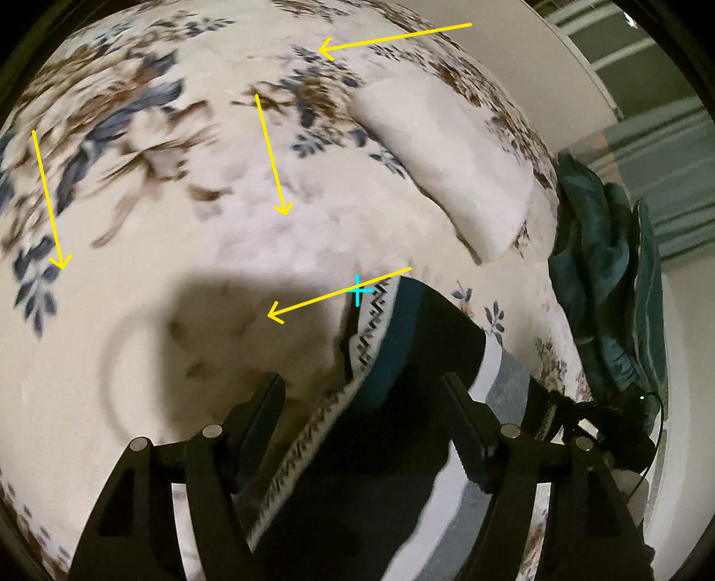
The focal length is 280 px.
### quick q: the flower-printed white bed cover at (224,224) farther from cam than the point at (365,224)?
No

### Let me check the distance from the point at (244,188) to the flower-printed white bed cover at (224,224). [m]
Roughly 0.033 m

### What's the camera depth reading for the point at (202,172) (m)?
Roughly 0.158 m

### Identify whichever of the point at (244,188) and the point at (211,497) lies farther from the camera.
The point at (244,188)

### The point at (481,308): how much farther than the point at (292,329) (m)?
Roughly 0.117 m

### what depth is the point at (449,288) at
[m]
Roughly 0.267 m

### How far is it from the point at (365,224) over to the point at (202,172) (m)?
Roughly 0.140 m

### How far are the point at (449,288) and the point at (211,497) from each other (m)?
Roughly 0.262 m

